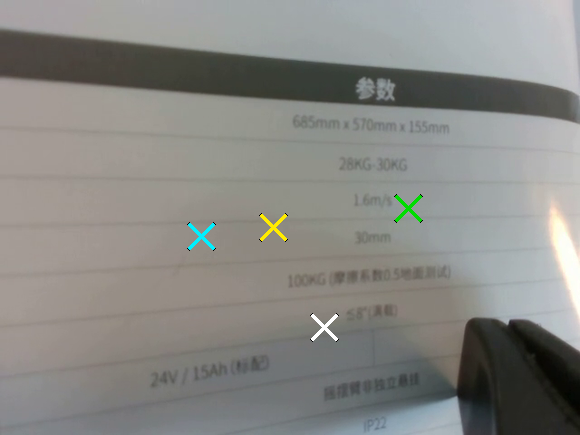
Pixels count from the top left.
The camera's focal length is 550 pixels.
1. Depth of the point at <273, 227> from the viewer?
Approximately 0.113 m.
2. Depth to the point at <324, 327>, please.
Approximately 0.114 m.
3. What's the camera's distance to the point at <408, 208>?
Approximately 0.124 m.
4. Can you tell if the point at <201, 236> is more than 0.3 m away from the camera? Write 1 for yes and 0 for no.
0
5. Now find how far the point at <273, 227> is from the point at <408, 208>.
Approximately 0.033 m.
